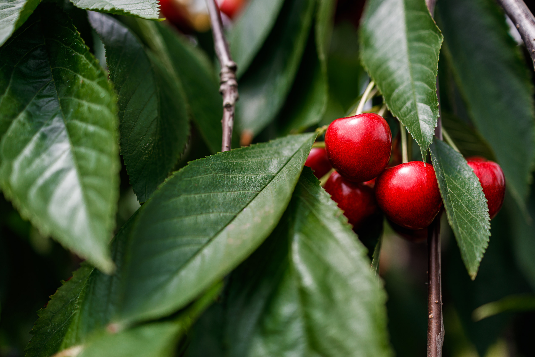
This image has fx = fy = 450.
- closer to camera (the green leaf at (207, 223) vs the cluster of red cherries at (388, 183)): green leaf
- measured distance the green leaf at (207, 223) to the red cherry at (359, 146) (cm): 6.0
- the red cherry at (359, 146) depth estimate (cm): 15.7
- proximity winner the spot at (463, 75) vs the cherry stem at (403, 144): cherry stem at (403, 144)
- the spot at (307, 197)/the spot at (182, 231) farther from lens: spot at (307, 197)
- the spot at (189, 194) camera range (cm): 14.1
